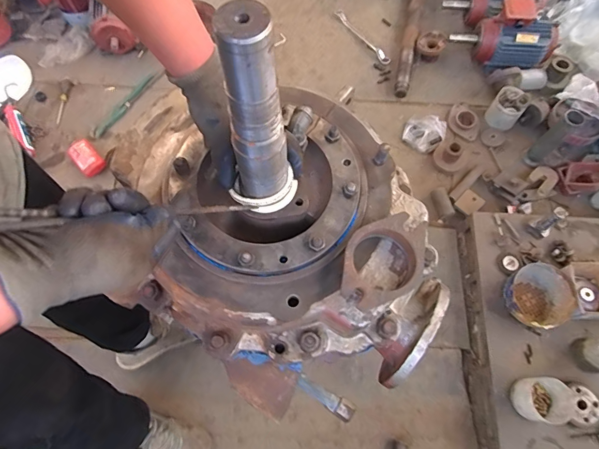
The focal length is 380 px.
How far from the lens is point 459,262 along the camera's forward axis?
1.26 m

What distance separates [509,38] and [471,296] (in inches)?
37.96

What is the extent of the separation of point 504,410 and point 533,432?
3.16 inches

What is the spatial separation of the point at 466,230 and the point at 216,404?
0.95 meters

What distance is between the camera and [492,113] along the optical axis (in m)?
1.40

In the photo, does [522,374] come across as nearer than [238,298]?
No

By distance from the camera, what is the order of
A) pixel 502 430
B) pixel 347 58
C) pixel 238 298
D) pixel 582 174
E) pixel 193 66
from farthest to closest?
1. pixel 347 58
2. pixel 582 174
3. pixel 502 430
4. pixel 238 298
5. pixel 193 66

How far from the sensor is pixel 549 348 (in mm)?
1091

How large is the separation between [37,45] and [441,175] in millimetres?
1709

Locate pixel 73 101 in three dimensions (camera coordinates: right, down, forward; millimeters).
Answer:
(-890, -484, 1503)

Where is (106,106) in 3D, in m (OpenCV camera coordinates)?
(-0.753, -0.461, 1.489)

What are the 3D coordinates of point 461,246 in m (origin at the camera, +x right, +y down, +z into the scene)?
(0.537, 0.075, 1.268)

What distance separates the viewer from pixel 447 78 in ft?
4.95

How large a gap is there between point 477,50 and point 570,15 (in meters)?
0.38

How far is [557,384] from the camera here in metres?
0.96

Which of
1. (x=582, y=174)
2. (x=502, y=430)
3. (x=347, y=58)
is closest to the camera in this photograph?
(x=502, y=430)

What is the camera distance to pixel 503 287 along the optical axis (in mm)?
1137

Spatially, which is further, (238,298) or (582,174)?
(582,174)

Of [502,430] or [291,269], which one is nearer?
[291,269]

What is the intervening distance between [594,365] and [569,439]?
0.20 metres

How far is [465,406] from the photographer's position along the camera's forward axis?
109.5 cm

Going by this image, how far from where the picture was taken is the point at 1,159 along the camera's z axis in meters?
0.50

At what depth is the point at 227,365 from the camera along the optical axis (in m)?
0.51
